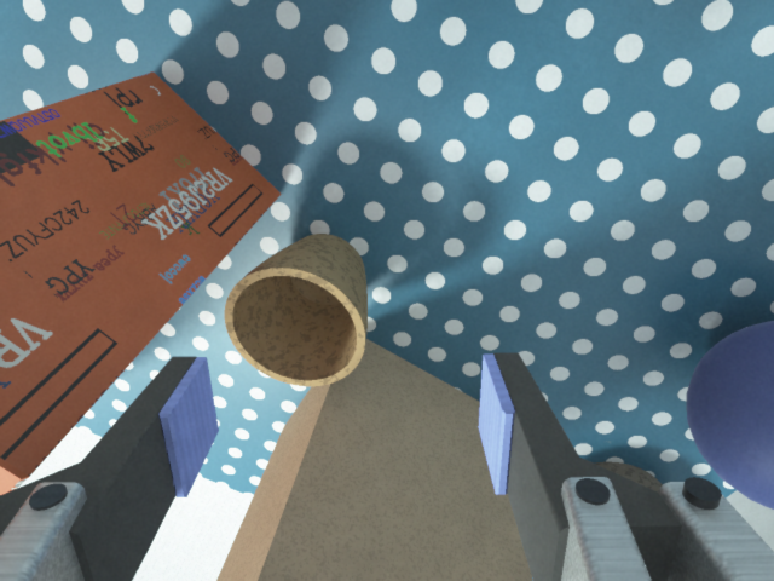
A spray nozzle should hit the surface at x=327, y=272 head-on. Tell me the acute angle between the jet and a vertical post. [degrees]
84°
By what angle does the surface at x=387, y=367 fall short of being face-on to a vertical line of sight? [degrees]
90°
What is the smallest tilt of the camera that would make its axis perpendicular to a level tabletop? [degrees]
33°
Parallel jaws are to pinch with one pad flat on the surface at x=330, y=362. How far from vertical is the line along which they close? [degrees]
82°
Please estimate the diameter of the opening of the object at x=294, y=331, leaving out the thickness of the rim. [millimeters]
45 mm
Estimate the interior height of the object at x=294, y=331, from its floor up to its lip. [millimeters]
40 mm
